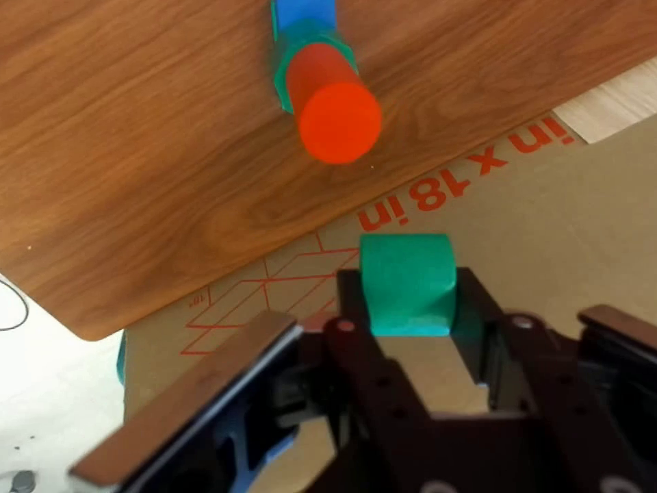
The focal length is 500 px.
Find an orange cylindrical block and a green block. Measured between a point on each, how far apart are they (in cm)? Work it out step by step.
Orange cylindrical block: at (336, 108), depth ~ 17.6 cm
Green block: at (406, 261), depth ~ 15.8 cm
Difference in the image plane ~ 5.7 cm
Depth difference = 17.6 - 15.8 = 1.8 cm
Distance = sqrt(difference in the image plane**2 + depth difference**2) = sqrt(5.7**2 + 1.8**2) = 6.0 cm
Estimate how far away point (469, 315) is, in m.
0.148
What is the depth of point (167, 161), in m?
0.329
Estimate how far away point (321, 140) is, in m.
0.183
